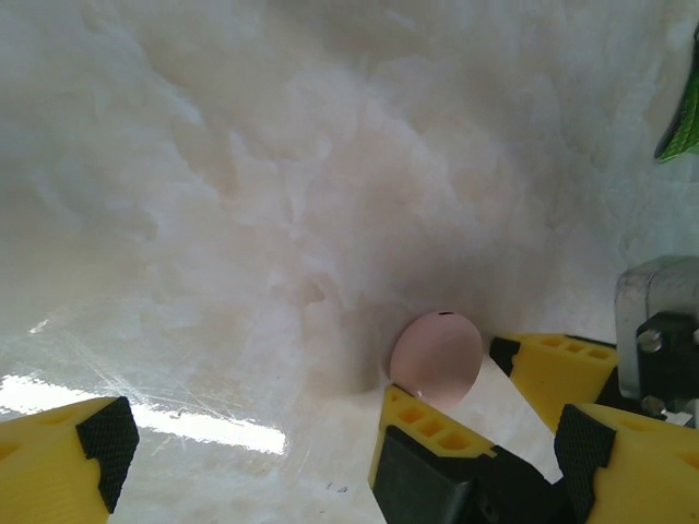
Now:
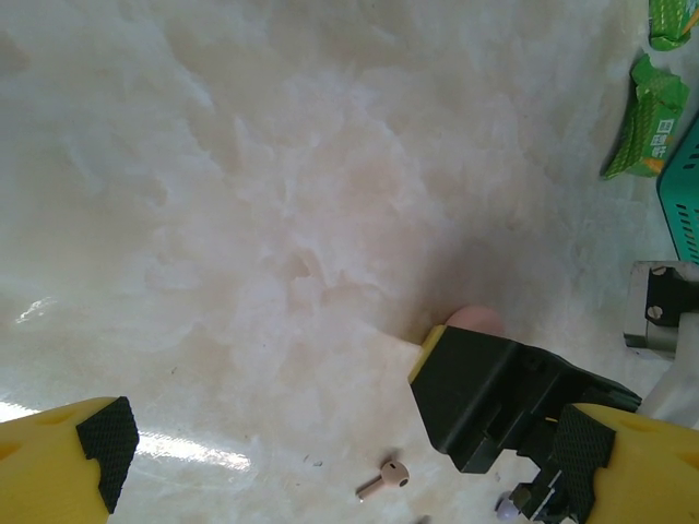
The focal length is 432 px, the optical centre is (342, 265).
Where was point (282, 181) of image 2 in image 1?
[288, 200]
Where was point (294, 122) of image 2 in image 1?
[299, 132]
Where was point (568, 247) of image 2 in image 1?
[616, 240]
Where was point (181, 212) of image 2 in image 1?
[176, 245]
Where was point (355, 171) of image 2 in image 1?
[372, 181]
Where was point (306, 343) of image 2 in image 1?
[324, 370]
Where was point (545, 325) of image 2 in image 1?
[587, 326]
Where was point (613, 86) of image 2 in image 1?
[674, 53]
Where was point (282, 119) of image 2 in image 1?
[285, 129]
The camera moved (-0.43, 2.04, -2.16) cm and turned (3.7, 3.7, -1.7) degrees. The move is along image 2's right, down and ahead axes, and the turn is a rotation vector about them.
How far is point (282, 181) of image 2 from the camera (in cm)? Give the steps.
Match in image 1: (288, 200)
Lens distortion: small
With the camera's turn undone = (288, 200) rotated by (-3.7, -3.7, 1.7) degrees = (261, 226)
Disparity in y = 226 - 181 = 45 px
Pixels from centre = 226 - 265 = -39 px
Depth = (focal length * move down - pixels from centre * move ahead) / disparity = (432 * 2.04 - (-39) * (-2.16)) / 45 = (881.28 - 84.24) / 45 = 797.04 / 45 = 17.7 cm
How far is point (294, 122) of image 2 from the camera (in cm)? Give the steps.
Match in image 1: (299, 132)
Lens distortion: small
With the camera's turn undone = (299, 132) rotated by (-3.7, -3.7, 1.7) degrees = (275, 159)
Disparity in y = 159 - 122 = 37 px
Pixels from centre = 159 - 265 = -106 px
Depth = (focal length * move down - pixels from centre * move ahead) / disparity = (432 * 2.04 - (-106) * (-2.16)) / 37 = (881.28 - 228.96) / 37 = 652.32 / 37 = 17.6 cm
